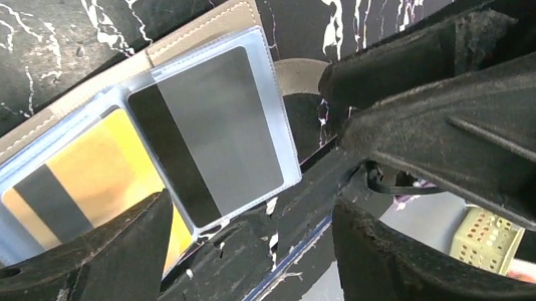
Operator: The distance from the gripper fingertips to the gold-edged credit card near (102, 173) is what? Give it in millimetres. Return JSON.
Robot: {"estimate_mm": 59}
